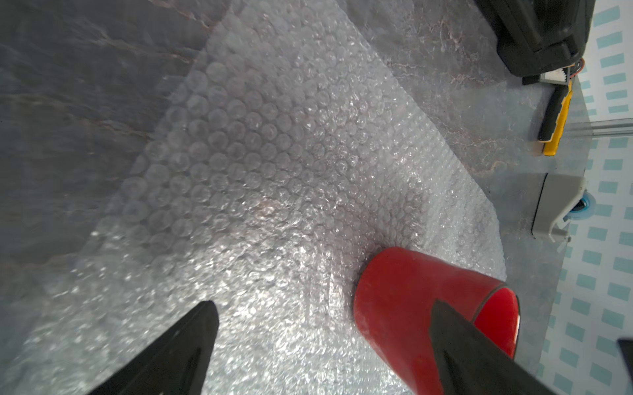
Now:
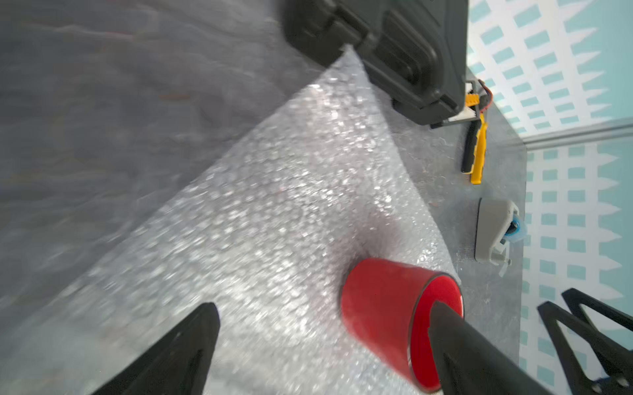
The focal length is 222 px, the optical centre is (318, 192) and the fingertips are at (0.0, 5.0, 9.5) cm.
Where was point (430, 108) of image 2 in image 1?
[547, 51]
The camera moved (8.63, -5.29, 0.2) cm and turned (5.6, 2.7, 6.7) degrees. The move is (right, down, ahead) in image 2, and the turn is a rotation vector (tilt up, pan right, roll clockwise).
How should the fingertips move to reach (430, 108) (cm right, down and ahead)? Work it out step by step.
Same point in image 1: (547, 51)
Lens distortion: small
With the camera's turn undone = (547, 51) rotated by (-5.6, -2.7, -6.7) degrees = (500, 63)
Shift in x = 500 - 430 = 70 px
Pixels from centre = 500 - 318 = 182 px
Depth = (focal length × move right - pixels from centre × move ahead) / shift = (222 × 8.63 - 182 × 0.2) / 70 = (1915.86 - 36.4) / 70 = 1879.46 / 70 = 26.8 cm
Right of the camera ≈ 13.6 cm
Down from the camera ≈ -9.6 cm
Offset = (right, down, depth) - fingertips = (13.6, -9.6, 26.8) - (0.0, 5.0, 9.5) = (13.6, -14.6, 17.3) cm
If I closed now, would that point be between the fingertips? no
